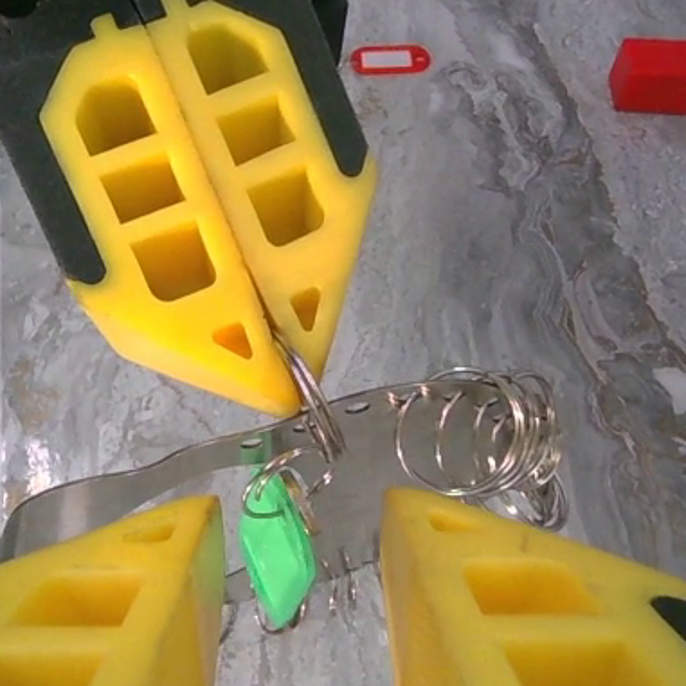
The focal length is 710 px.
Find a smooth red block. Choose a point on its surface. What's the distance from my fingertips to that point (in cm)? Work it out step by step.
Where the fingertips would meet: at (303, 526), depth ≈ 9.3 cm
Smooth red block: at (672, 78), depth ≈ 37.5 cm
Forward = object depth - fingertip depth = 37.5 - 9.3 = 28.2 cm
Right of the fingertips ≈ 20.1 cm
Down from the fingertips ≈ -13.3 cm
Total distance = sqrt(forward^2 + right^2 + down^2) = sqrt(28.2^2 + 20.1^2 + (-13.3)^2) = 37.1 cm
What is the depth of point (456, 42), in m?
0.439
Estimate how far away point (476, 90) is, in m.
0.414
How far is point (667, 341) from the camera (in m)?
0.316
